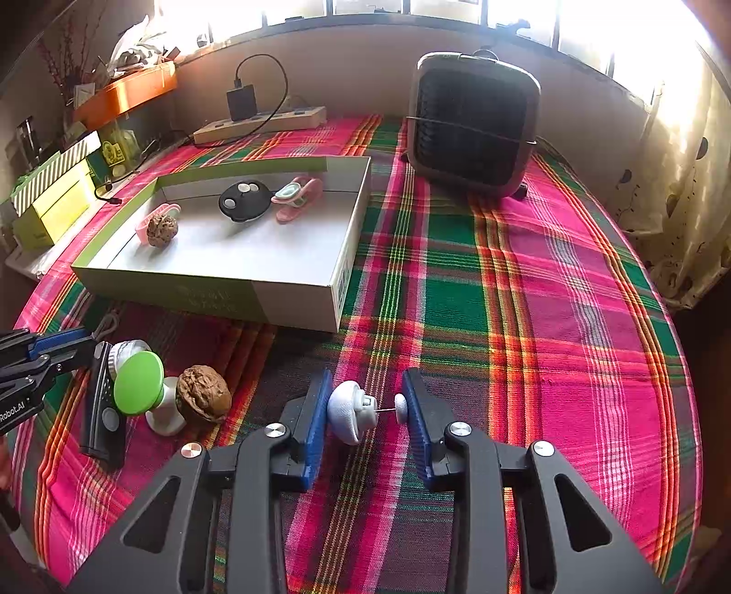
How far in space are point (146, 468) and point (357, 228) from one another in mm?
187

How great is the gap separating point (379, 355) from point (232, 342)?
0.08 meters

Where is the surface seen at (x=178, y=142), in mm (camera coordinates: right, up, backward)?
(-424, 378, -460)

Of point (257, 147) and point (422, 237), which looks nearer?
point (422, 237)

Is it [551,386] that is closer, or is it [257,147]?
[551,386]

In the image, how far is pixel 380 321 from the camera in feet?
0.50

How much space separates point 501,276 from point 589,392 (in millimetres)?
97

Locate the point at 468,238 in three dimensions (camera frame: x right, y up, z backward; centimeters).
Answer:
(8.0, 5.2, -19.8)

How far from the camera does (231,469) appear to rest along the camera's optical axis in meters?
0.07

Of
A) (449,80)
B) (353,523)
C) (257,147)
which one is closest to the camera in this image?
(353,523)

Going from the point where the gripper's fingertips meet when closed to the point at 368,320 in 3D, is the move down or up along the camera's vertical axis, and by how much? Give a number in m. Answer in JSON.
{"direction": "up", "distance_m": 0.029}

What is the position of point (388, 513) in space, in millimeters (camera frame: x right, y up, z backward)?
(10, -84, -92)

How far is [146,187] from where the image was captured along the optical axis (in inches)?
8.53

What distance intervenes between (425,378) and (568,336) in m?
0.10

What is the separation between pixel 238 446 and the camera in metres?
0.07

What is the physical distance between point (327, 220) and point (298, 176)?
6.0 centimetres

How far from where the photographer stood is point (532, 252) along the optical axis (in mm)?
191

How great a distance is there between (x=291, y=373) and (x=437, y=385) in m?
0.07

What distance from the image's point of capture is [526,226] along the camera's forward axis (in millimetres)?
209

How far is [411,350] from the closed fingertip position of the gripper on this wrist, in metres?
0.03

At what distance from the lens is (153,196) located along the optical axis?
0.757 ft

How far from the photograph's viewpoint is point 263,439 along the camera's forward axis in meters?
0.07

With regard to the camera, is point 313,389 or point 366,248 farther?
point 366,248

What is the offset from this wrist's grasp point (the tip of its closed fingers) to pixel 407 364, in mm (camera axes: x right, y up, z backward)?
(21, 8, -6)

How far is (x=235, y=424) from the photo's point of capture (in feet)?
0.38

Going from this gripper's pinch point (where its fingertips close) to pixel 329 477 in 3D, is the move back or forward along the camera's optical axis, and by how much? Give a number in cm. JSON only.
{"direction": "back", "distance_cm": 2.7}

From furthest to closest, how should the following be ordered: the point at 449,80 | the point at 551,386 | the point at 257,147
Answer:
the point at 257,147 > the point at 449,80 > the point at 551,386
